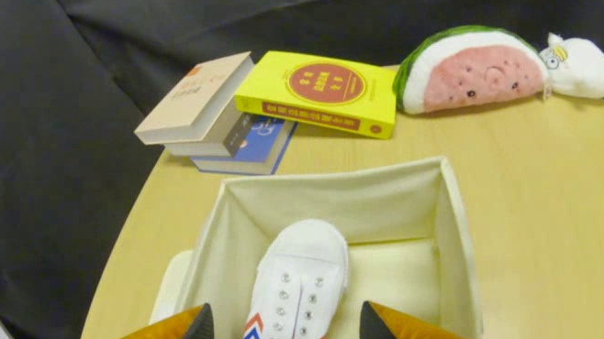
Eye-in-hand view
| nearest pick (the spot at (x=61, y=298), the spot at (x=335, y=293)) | the spot at (x=335, y=293) |
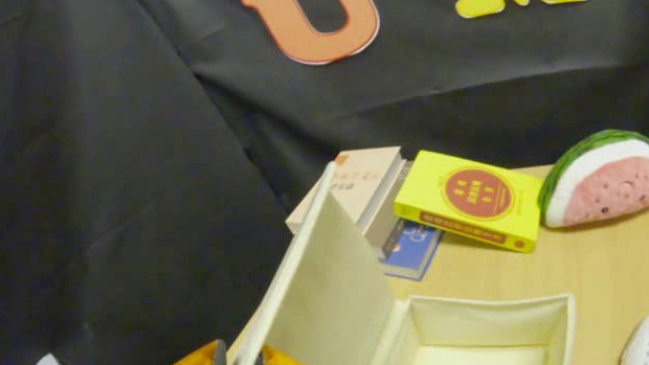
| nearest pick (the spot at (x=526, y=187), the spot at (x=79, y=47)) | the spot at (x=526, y=187) |
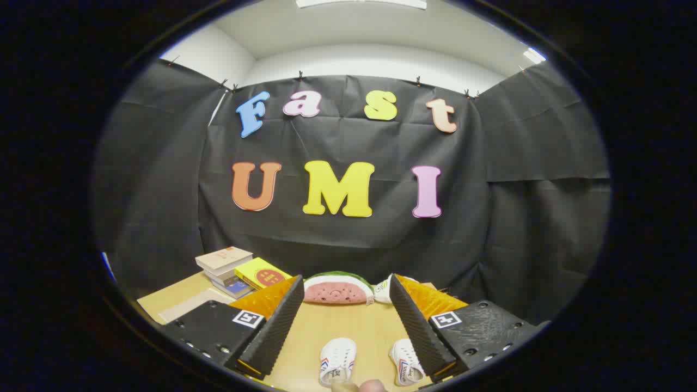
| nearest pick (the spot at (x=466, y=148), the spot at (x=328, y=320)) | the spot at (x=328, y=320) |
